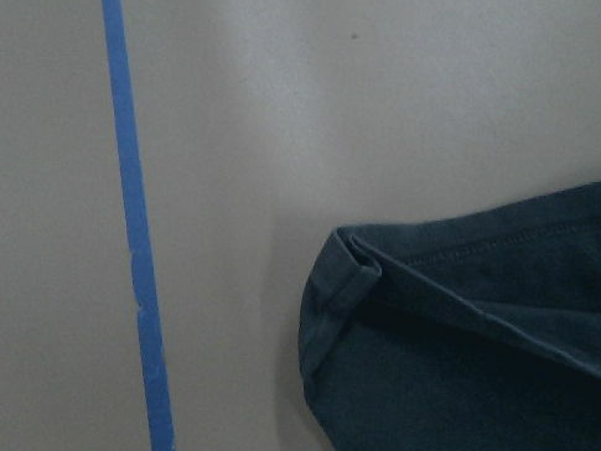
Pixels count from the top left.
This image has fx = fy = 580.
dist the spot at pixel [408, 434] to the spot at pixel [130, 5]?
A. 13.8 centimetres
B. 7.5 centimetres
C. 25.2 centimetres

C. 25.2 centimetres

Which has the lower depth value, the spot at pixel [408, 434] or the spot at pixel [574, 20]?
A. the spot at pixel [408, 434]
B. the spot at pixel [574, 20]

A. the spot at pixel [408, 434]

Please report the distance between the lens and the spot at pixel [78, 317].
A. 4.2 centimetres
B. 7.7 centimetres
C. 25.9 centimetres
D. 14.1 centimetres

C. 25.9 centimetres

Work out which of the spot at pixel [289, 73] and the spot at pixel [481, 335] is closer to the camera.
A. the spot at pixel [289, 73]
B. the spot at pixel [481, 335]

B. the spot at pixel [481, 335]

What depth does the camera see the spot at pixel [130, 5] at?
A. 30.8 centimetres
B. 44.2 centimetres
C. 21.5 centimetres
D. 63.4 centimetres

A. 30.8 centimetres

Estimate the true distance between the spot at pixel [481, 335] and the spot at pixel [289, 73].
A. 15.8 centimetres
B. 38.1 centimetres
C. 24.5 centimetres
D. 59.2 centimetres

A. 15.8 centimetres

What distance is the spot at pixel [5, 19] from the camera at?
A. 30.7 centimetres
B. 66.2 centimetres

A. 30.7 centimetres

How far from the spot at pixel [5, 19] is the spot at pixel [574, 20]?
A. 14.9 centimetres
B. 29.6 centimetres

B. 29.6 centimetres

